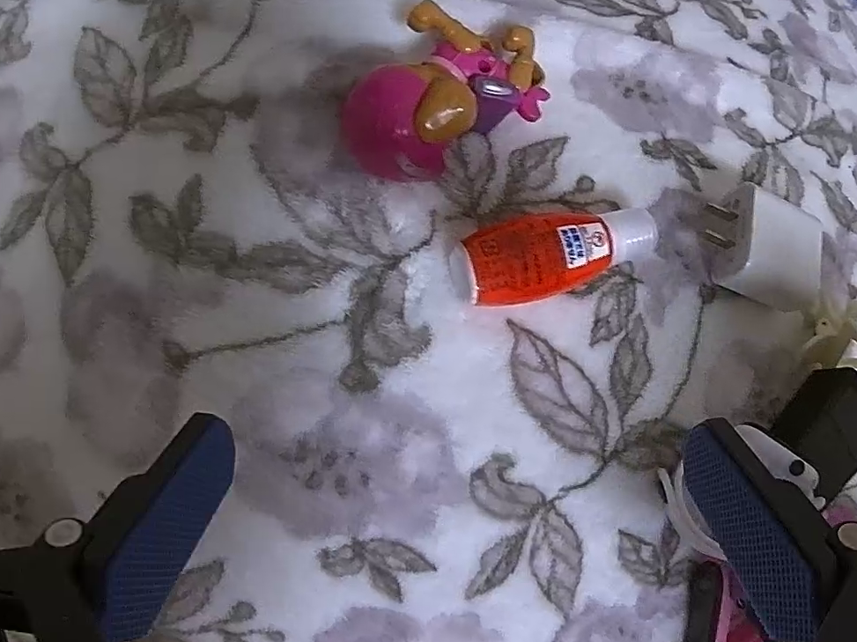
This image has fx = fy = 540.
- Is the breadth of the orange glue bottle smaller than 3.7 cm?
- yes
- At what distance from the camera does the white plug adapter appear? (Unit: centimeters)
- approximately 18.3 cm
